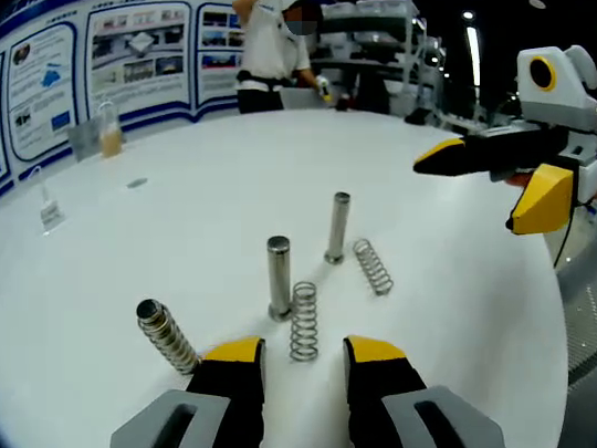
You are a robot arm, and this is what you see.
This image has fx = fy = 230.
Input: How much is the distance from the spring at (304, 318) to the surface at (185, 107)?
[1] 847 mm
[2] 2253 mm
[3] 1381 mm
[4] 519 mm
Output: [2]
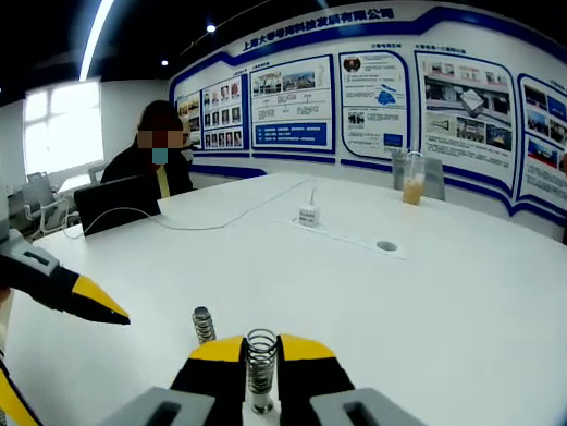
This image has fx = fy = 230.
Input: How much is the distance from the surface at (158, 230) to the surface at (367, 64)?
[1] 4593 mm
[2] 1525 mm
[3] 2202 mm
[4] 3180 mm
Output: [3]
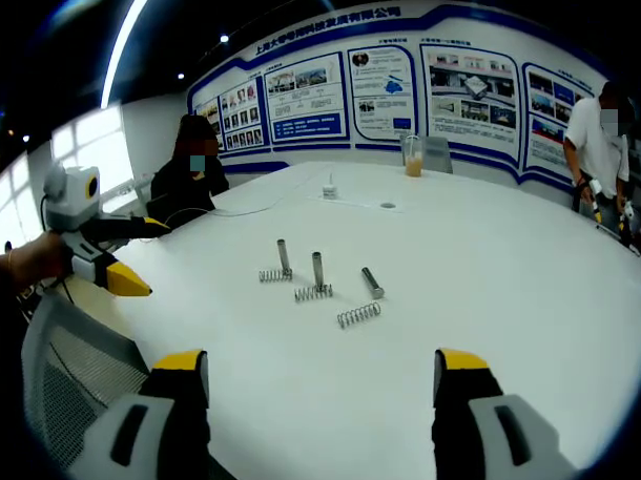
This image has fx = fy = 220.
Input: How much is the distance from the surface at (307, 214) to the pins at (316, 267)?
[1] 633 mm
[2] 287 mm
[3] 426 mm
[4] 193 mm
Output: [2]
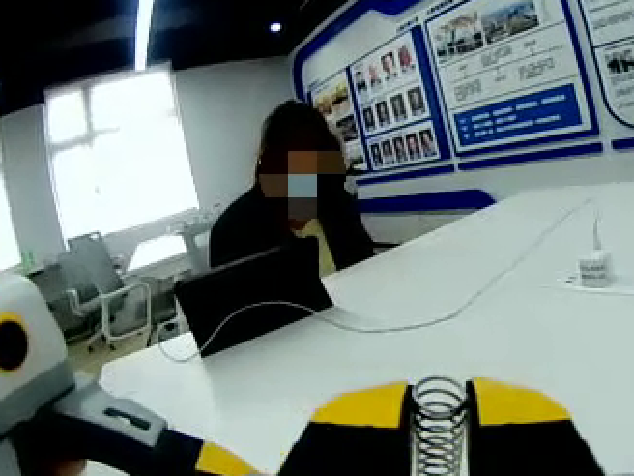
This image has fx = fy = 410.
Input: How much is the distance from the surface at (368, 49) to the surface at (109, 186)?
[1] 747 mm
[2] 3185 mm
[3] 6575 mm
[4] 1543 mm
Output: [2]
